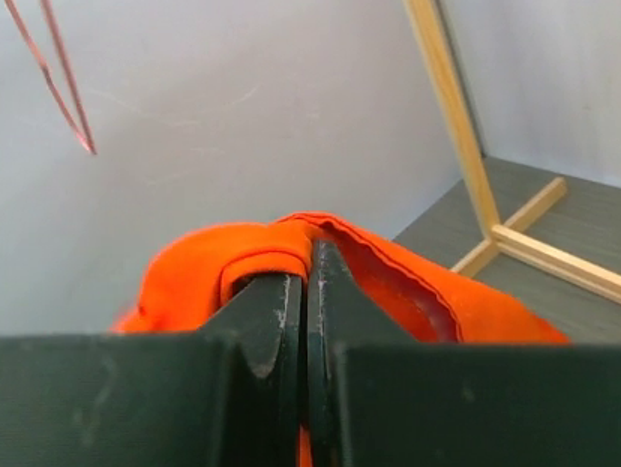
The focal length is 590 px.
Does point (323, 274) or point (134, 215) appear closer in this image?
point (323, 274)

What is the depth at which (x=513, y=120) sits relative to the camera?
2.824 feet

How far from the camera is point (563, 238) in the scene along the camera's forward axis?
2.423ft

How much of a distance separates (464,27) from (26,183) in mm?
608

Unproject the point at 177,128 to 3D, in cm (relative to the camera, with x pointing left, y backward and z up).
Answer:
(15.7, -68.9, 12.5)

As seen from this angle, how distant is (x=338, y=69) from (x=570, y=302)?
16.10 inches

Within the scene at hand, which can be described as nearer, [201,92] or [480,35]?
[201,92]

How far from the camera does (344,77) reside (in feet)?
2.58

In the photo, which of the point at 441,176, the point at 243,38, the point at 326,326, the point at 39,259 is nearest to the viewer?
the point at 326,326

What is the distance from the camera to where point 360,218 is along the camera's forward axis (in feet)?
2.86

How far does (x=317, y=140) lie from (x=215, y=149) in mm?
148

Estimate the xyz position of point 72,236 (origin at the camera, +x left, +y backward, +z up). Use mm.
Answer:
(268, -666, -3)

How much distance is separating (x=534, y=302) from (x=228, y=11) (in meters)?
0.49

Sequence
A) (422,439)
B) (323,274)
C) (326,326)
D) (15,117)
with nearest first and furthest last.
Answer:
(422,439)
(326,326)
(323,274)
(15,117)

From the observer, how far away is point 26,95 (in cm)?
59.5

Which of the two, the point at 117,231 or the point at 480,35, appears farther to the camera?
the point at 480,35

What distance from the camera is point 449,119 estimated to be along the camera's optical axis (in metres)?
0.65

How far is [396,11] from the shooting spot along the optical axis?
79.7 cm

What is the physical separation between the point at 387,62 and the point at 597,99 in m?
0.28

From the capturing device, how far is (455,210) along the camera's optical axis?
870 mm

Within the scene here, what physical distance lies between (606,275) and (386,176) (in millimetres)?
346

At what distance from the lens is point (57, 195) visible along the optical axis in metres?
0.64

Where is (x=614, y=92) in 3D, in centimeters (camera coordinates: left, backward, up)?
(-36.8, -69.0, 17.1)
